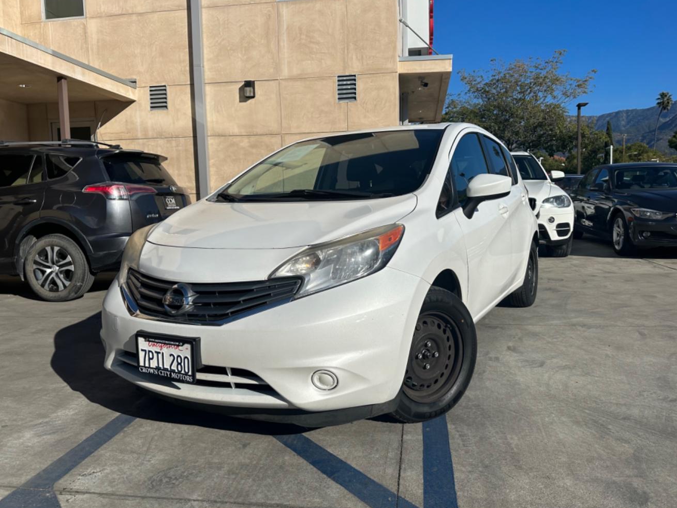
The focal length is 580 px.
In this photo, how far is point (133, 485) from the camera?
256 cm

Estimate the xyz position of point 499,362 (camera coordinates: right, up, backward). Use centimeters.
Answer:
(112, -76, -403)

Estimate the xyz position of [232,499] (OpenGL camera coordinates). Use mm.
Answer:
(-444, -1024, -2421)

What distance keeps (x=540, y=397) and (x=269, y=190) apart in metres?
2.13

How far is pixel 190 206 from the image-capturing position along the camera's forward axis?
378cm

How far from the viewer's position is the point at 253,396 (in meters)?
2.58

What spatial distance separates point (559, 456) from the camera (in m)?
2.72

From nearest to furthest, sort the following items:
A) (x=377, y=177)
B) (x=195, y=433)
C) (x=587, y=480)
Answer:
(x=587, y=480) → (x=195, y=433) → (x=377, y=177)

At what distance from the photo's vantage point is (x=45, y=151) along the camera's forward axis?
6.29 metres

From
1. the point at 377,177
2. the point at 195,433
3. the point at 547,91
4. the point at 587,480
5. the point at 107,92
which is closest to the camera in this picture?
the point at 587,480

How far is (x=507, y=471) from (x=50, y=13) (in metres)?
14.2

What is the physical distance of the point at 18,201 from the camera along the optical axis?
20.5 feet

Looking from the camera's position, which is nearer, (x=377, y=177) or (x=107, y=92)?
(x=377, y=177)

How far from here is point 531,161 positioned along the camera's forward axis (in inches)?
375

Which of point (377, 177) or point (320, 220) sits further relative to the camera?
point (377, 177)

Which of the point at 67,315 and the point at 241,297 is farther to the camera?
the point at 67,315

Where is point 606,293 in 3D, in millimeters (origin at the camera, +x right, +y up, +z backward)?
(2901, -425, -6252)

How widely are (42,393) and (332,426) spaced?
6.49ft

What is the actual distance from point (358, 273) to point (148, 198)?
434cm

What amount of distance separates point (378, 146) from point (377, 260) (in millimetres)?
1508

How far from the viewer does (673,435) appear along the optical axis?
2.91 m

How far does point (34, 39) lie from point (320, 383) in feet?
44.8

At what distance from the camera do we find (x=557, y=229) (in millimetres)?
8564
